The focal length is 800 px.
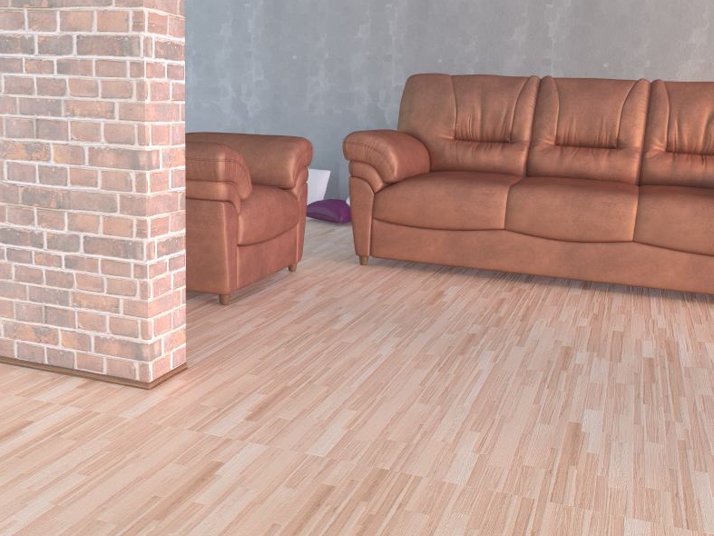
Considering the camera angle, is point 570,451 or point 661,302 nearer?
point 570,451

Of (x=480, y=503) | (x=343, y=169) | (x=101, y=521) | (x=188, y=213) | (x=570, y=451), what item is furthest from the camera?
(x=343, y=169)

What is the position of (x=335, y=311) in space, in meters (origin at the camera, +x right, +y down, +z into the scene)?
(-0.09, 0.17, 3.13)

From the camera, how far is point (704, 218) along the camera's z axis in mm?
3446

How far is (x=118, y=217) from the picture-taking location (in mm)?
2145

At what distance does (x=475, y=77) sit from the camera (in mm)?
4482

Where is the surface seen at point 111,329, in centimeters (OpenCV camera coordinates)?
(-69, 17, 222)

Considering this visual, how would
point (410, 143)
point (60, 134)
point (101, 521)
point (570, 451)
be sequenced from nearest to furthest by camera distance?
point (101, 521) → point (570, 451) → point (60, 134) → point (410, 143)

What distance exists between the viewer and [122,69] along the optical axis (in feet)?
6.76

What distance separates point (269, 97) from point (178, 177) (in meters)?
3.74

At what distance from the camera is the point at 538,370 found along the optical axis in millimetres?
2552

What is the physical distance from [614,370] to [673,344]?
45 centimetres

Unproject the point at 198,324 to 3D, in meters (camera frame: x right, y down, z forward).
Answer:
(-0.57, 0.20, 2.86)

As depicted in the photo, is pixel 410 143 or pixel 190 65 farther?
pixel 190 65

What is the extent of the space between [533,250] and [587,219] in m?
0.27

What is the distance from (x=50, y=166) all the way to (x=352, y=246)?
2.47m

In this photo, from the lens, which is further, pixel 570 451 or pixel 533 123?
pixel 533 123

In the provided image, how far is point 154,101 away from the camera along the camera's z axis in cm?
209

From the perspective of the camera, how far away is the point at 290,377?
2.37 meters

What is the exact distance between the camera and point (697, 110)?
13.3 feet

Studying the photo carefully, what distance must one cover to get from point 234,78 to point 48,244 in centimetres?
391

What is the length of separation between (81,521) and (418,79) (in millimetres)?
3526

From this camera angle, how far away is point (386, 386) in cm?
233
